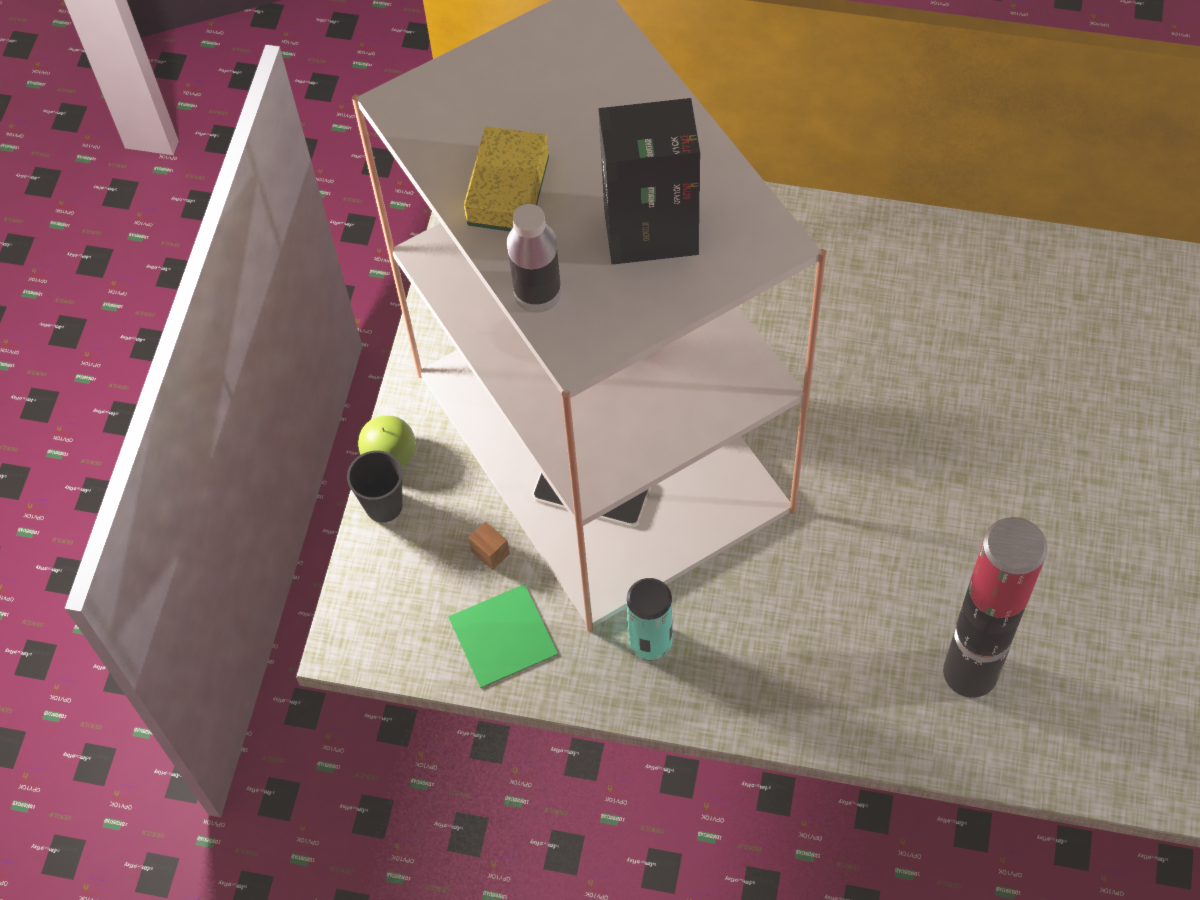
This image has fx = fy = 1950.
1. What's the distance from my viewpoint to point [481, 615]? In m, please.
2.41 m
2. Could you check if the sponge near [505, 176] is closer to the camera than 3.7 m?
yes
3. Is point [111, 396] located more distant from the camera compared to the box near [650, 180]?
yes
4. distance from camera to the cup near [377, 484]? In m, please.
2.49 m
